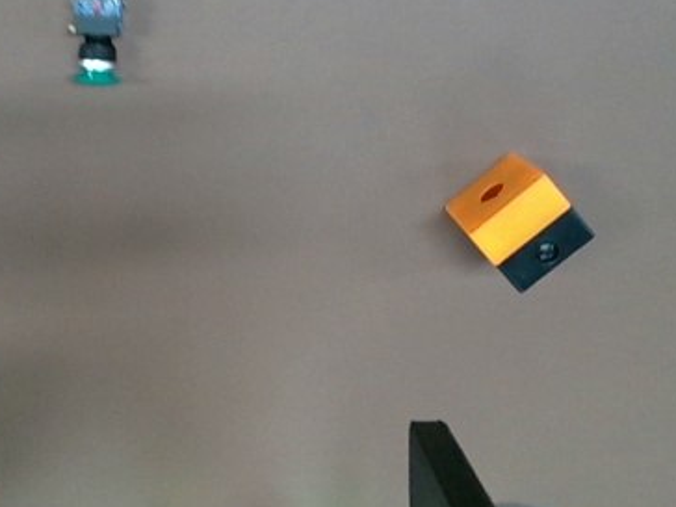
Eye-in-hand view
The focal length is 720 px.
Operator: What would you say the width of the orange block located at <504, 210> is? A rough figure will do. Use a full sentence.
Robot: Width-wise, the orange block located at <504, 210> comes in at 70 mm.
